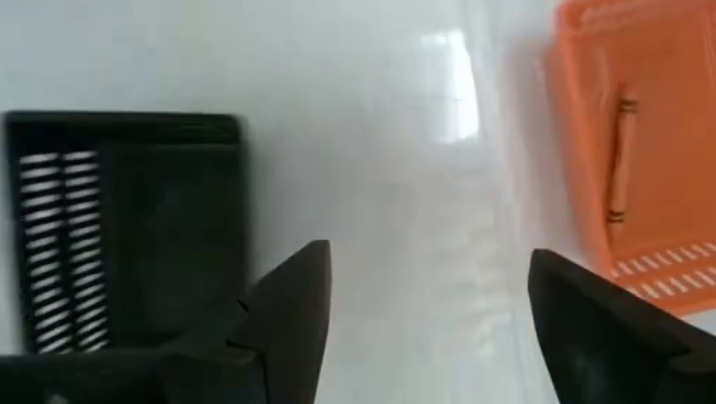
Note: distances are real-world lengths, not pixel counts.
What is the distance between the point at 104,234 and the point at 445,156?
19.8 cm

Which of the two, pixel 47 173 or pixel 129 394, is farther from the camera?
pixel 47 173

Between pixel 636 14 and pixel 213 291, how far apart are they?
270 millimetres

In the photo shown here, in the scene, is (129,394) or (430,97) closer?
(129,394)

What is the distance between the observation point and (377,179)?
0.850ft

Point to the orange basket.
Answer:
(683, 132)

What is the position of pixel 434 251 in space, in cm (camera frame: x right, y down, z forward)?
(4.4, 2.8, 26.3)

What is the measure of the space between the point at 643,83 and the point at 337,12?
0.553 feet

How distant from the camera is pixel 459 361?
0.896 ft

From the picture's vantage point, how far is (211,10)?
0.819ft

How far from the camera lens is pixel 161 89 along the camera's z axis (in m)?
0.259

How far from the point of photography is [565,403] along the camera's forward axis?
0.281 feet

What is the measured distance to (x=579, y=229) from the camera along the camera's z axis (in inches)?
10.02

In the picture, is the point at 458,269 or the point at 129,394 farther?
the point at 458,269

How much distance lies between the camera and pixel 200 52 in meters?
0.254

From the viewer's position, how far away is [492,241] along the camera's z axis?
260mm

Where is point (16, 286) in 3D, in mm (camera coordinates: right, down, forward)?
(-161, 40, 228)
